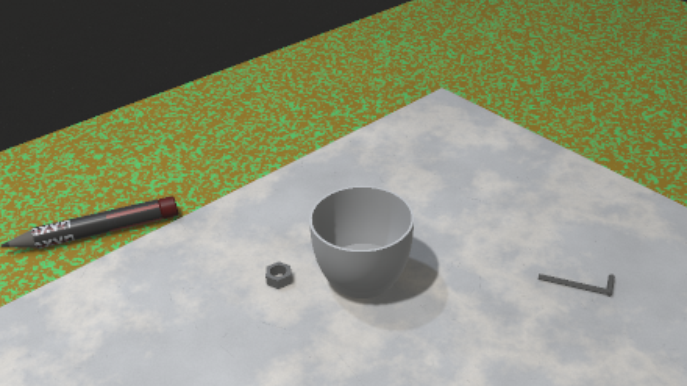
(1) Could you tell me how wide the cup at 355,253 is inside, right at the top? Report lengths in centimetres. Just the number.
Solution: 5
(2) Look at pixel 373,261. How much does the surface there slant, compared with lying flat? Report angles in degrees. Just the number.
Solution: 88
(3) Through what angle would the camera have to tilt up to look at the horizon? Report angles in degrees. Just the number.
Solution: 37
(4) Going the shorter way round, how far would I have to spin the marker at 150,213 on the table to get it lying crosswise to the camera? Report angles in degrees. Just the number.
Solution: 20
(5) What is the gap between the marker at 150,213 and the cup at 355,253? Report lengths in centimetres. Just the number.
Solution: 10
